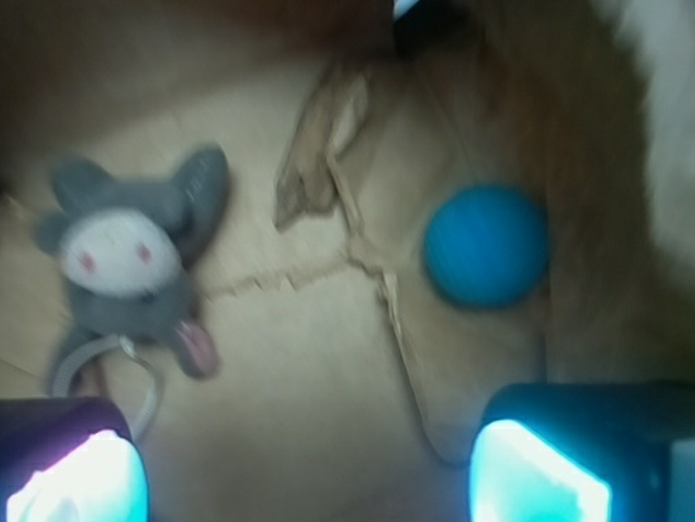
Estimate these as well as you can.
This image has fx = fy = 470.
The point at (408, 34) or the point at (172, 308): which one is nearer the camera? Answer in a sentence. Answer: Of the point at (408, 34) and the point at (172, 308), the lower depth value goes to the point at (172, 308).
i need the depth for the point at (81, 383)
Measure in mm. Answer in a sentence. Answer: Seen from the camera, the point at (81, 383) lies at a depth of 149 millimetres.
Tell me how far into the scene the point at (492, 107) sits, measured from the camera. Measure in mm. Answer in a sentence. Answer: The range from the camera to the point at (492, 107) is 170 millimetres.
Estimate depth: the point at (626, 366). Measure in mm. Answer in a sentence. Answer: Looking through the camera, the point at (626, 366) is about 121 millimetres away.
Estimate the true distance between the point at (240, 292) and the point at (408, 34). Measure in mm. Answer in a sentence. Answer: The point at (240, 292) and the point at (408, 34) are 115 millimetres apart.
